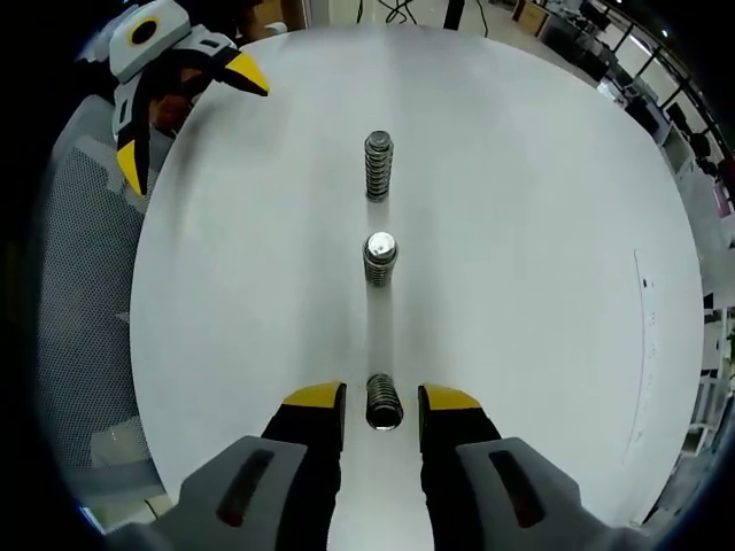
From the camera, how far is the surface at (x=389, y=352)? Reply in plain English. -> Depth: 14.7 cm.
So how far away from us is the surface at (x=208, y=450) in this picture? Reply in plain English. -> Approximately 12.5 cm.
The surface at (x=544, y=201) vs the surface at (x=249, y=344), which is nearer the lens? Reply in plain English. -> The surface at (x=249, y=344) is the nearer one.
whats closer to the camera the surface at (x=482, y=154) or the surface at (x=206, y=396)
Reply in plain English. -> That would be the surface at (x=206, y=396).
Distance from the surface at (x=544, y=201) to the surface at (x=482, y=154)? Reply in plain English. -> About 7.1 cm, straight-line.
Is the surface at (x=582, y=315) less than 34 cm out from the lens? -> yes
